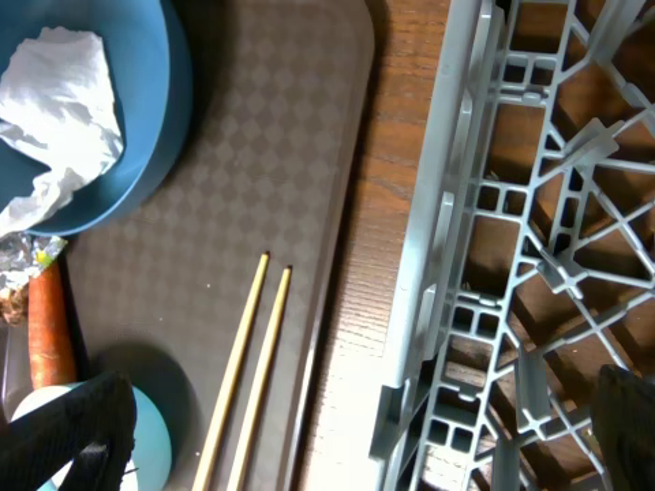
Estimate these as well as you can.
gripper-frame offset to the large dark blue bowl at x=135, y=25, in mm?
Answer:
left 165mm, then up 82mm, then forward 273mm
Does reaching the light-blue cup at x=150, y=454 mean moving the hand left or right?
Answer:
left
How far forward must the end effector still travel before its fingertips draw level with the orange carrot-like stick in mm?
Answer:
198mm
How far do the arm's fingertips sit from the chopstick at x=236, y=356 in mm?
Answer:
231mm
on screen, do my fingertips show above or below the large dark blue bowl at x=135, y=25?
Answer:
below
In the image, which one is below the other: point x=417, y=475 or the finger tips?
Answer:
point x=417, y=475
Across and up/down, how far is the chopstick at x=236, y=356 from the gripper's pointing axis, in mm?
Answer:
left 90mm, then down 126mm
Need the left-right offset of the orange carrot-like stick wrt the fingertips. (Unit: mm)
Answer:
left 245mm
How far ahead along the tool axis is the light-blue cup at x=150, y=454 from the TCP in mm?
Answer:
150mm
